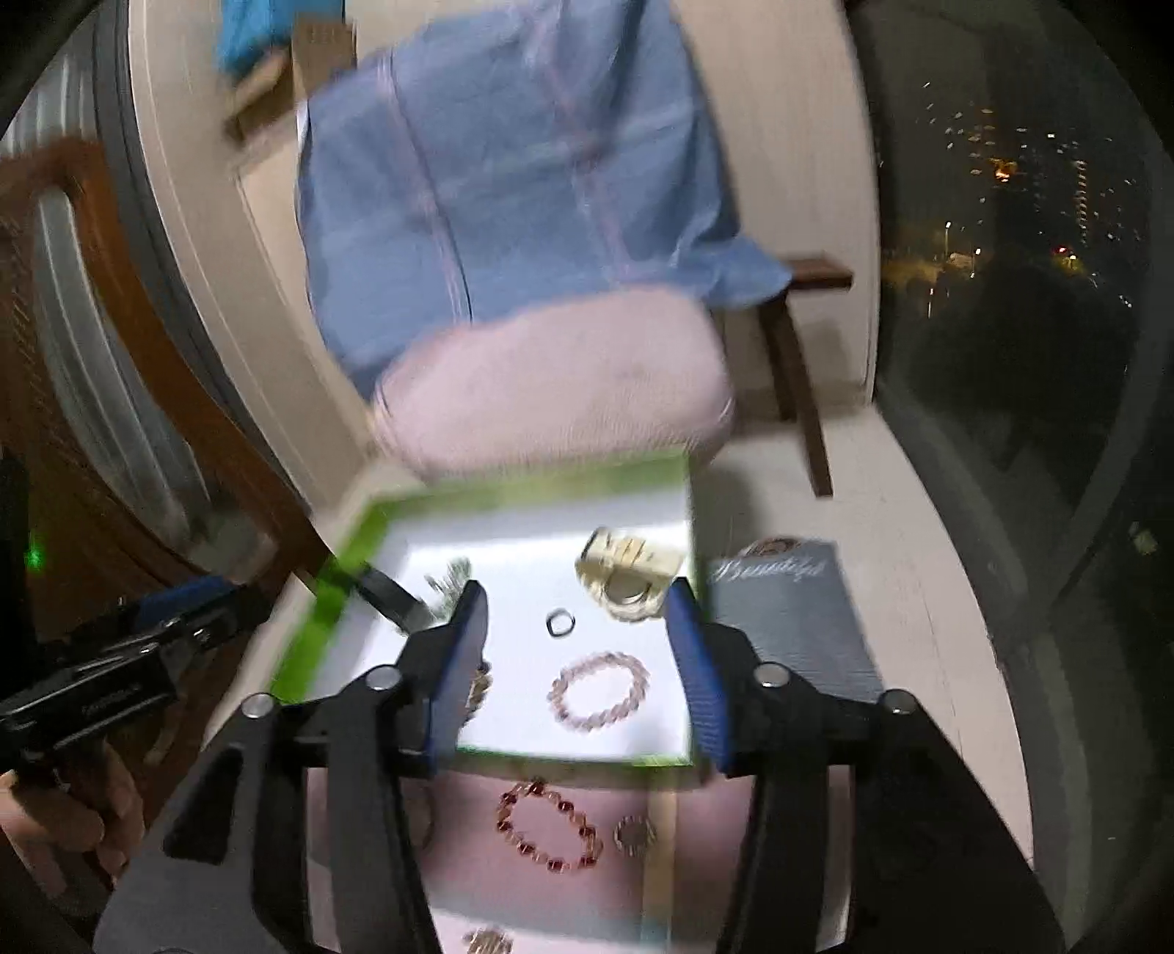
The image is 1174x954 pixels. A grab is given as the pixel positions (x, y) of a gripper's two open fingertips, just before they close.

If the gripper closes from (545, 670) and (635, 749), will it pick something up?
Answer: No

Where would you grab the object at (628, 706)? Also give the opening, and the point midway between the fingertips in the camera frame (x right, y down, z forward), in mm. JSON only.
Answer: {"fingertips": [[541, 693], [669, 680]], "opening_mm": 82, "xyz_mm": [14, 130, 256]}

